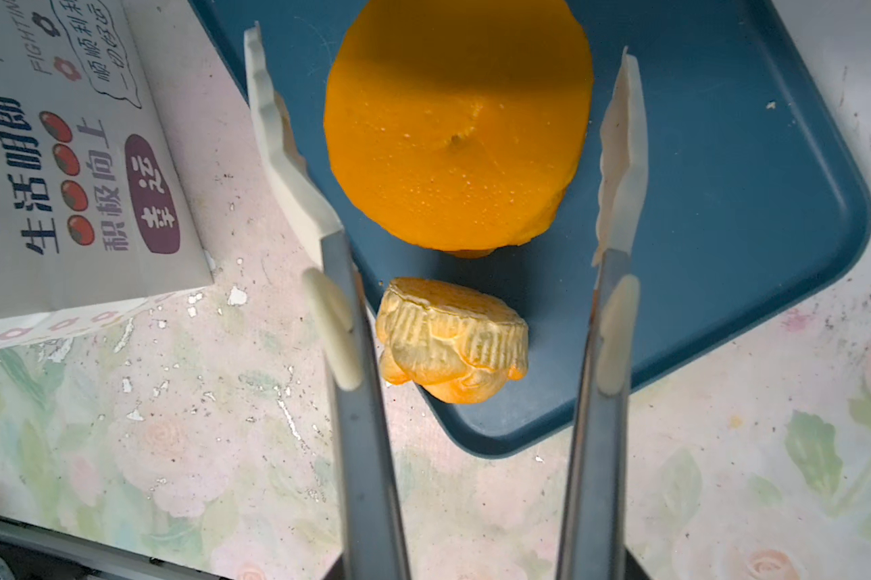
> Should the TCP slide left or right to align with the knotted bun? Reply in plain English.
The lateral correction needed for the knotted bun is to the left.
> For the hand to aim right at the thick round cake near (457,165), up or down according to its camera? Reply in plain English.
Judging by the wrist camera, the tool tip reaches alignment with the thick round cake by moving up.
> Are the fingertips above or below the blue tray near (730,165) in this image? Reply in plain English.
In the image, the fingertips are below the blue tray near (730,165).
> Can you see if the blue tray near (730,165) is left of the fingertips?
No
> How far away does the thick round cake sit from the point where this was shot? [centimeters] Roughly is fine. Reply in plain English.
The thick round cake appears at a camera distance of 20 cm.
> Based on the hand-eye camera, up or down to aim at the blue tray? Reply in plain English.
Seen from the hand camera, aiming at the blue tray calls for a shift up.
